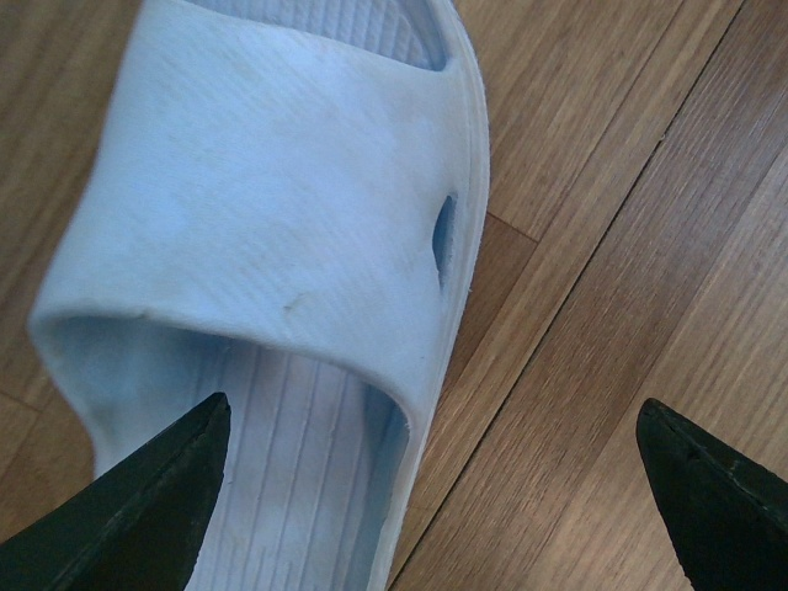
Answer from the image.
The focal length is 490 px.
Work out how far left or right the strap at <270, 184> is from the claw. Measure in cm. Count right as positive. -3.0
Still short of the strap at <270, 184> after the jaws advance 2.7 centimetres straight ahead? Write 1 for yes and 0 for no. 0
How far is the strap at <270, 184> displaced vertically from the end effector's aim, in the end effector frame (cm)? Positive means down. -4.4
